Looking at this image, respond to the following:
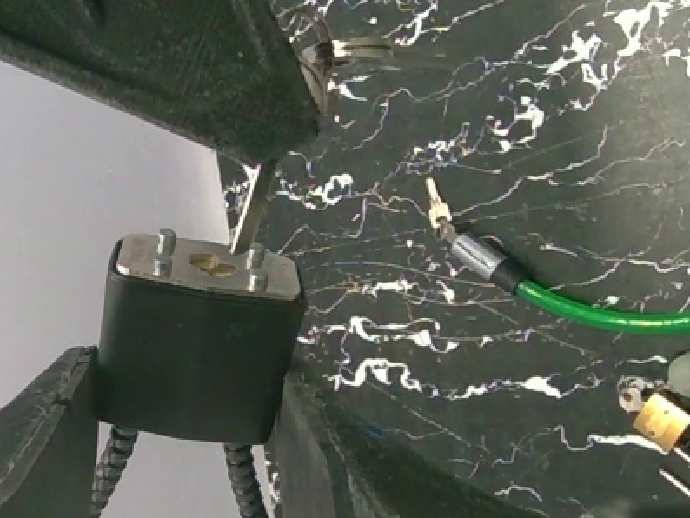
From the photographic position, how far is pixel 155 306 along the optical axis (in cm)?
11.9

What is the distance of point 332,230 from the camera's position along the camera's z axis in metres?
0.713

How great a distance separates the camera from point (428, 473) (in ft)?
0.297

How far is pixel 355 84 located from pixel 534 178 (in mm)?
192

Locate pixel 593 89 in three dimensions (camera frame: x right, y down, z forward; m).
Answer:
(0.156, -0.109, 0.525)

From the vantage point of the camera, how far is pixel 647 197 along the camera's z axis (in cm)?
50.8

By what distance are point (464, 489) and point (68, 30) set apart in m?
0.081

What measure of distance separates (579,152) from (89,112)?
48.1 cm

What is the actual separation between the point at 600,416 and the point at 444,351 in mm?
131

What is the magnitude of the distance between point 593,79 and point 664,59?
0.144ft

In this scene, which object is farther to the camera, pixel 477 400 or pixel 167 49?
pixel 477 400

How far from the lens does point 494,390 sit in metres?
0.603

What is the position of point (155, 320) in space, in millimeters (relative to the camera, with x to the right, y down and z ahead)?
(-31, 10, 120)

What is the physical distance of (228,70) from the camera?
11.0cm

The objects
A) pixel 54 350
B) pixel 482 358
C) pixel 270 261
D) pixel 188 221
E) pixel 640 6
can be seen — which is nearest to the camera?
pixel 270 261

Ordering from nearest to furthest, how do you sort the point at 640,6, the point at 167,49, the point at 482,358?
1. the point at 167,49
2. the point at 640,6
3. the point at 482,358

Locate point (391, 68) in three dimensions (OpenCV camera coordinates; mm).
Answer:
(35, -156, 641)

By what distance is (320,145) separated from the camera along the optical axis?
714 millimetres

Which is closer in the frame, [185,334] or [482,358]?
[185,334]

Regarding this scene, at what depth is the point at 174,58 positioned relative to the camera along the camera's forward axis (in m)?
0.108

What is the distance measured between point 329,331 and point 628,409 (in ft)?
0.943

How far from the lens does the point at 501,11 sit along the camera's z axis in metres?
0.567
